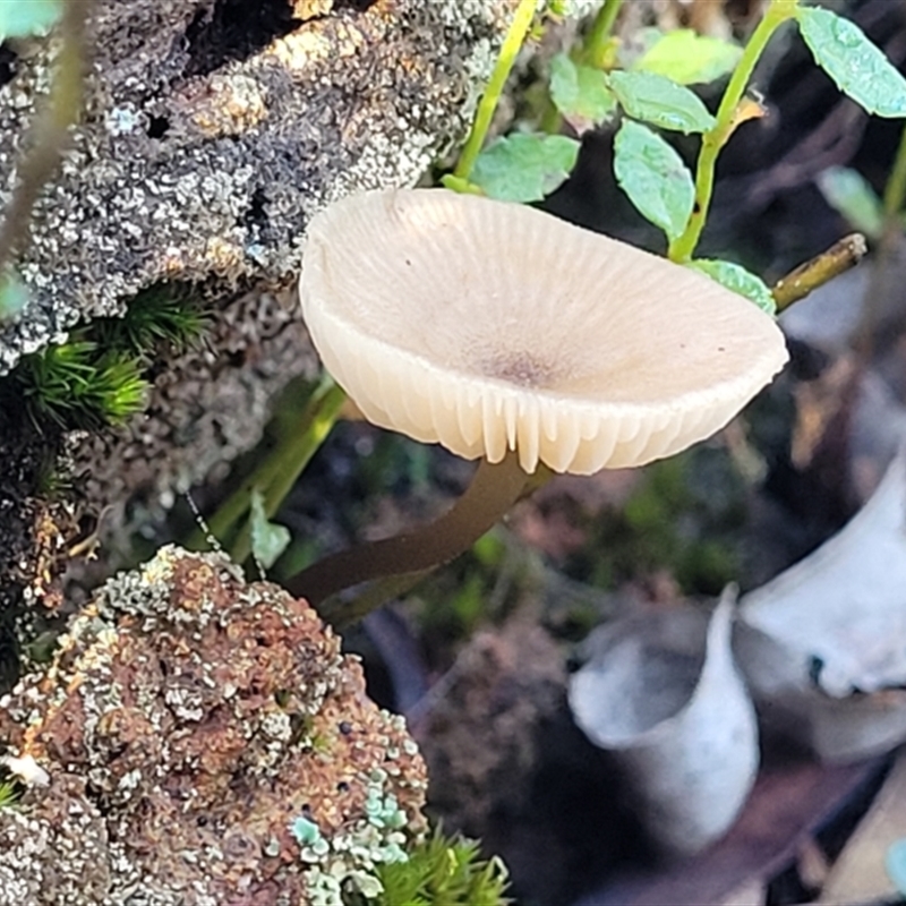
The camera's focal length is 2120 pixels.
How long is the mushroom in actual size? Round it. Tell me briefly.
close to 0.03 m
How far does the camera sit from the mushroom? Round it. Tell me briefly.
Around 0.12 m.
